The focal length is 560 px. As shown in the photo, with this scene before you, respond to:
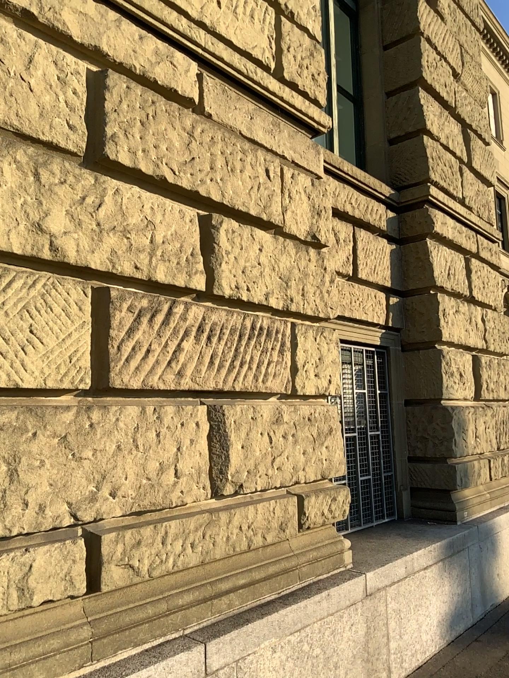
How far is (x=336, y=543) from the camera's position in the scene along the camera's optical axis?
11.2 feet

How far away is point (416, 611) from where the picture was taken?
12.3 feet

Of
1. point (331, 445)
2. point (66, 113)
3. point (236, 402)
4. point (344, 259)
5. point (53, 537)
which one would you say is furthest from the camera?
point (344, 259)

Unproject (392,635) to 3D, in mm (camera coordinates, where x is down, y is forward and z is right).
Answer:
(1918, 3549, 876)

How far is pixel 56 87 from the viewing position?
2.38m

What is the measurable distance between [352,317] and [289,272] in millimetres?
1341

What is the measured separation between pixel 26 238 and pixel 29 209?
115 millimetres

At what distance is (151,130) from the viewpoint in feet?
8.84

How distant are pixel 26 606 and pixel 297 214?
2.62m

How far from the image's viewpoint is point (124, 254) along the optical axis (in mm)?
2484

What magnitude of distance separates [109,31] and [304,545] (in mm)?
2828

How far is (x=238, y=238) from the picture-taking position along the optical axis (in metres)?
3.11

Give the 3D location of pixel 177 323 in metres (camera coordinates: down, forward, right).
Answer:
(-0.04, 2.63, -0.35)

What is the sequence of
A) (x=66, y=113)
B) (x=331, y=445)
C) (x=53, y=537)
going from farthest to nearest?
(x=331, y=445), (x=66, y=113), (x=53, y=537)

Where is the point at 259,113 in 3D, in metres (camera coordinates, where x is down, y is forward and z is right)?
(-1.36, 3.51, 0.04)

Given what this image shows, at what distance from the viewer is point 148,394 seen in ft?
8.27

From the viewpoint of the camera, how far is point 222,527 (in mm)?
2734

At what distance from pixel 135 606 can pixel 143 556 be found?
201 millimetres

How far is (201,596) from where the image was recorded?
2598mm

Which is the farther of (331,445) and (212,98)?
(331,445)

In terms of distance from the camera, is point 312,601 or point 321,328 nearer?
point 312,601

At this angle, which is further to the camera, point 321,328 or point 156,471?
point 321,328

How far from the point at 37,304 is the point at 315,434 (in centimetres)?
185
